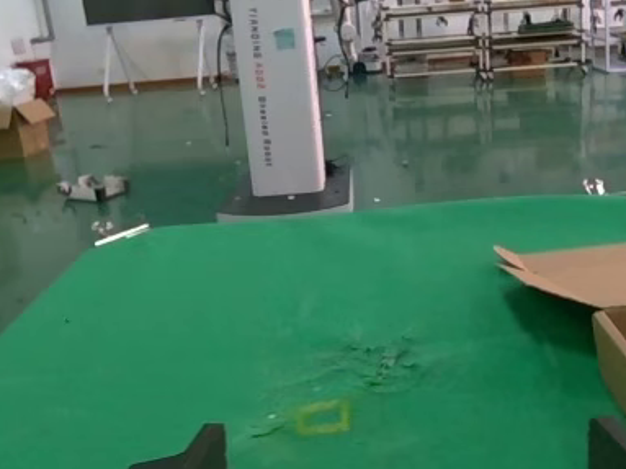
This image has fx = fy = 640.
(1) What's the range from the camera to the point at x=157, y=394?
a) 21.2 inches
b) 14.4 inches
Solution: a)
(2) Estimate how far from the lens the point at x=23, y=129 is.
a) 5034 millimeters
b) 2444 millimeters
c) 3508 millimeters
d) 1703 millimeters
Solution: a)
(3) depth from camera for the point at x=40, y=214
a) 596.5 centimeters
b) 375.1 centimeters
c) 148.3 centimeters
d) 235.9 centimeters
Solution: b)
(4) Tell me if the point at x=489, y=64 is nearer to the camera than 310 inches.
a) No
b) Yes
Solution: b)
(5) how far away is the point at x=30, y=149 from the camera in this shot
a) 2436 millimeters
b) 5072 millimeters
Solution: b)
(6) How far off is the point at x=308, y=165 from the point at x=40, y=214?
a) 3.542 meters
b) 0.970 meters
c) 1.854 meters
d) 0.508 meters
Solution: c)
